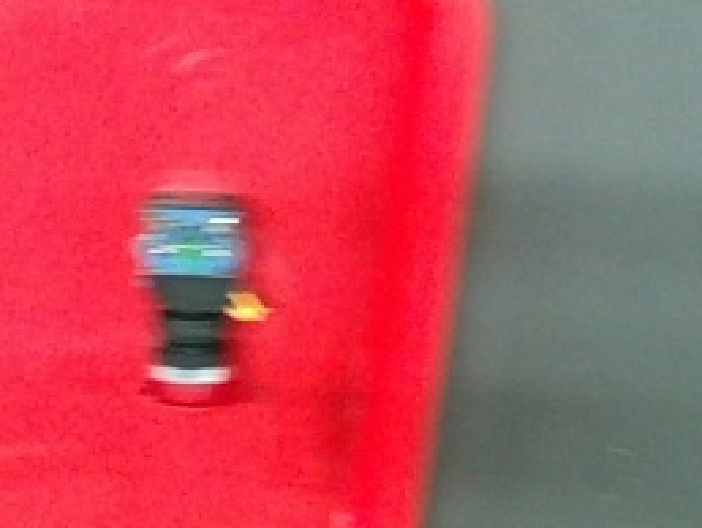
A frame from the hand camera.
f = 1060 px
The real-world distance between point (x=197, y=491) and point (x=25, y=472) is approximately 6.9 cm.
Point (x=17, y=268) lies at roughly 39.1 cm from the camera.
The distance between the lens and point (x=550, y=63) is 37.9 cm.
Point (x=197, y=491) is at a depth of 42.1 cm.
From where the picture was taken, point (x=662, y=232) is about 39.9 cm away.
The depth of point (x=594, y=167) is 39.0 cm.
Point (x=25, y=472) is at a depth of 41.6 cm.
